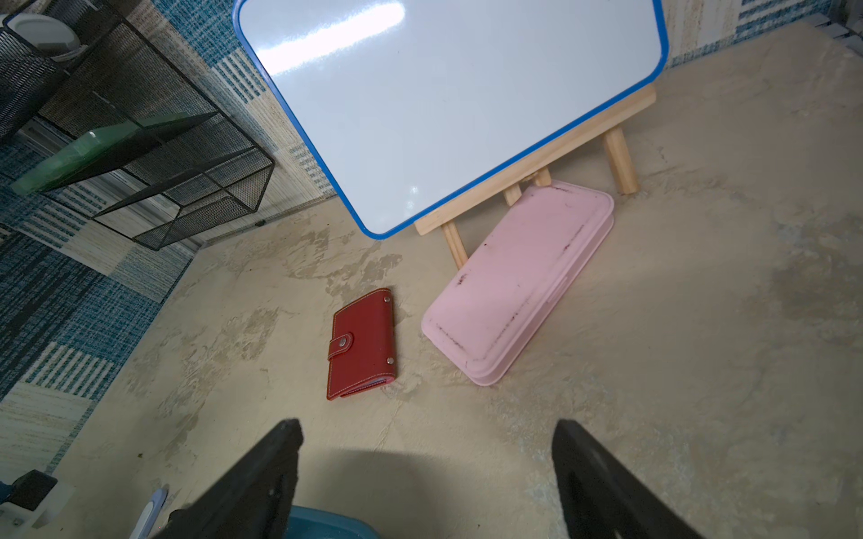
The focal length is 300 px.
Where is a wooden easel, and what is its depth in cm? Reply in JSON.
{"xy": [603, 126], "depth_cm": 25.6}
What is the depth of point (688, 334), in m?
0.220
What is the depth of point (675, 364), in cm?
21.4
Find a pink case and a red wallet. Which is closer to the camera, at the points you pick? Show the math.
Pink case: pixel (492, 306), depth ≈ 27.0 cm
Red wallet: pixel (361, 356), depth ≈ 32.4 cm
Comparison: 27.0 < 32.4
Answer: pink case
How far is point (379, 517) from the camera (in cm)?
24.7
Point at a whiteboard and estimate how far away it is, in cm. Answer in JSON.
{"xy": [420, 92], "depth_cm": 25.8}
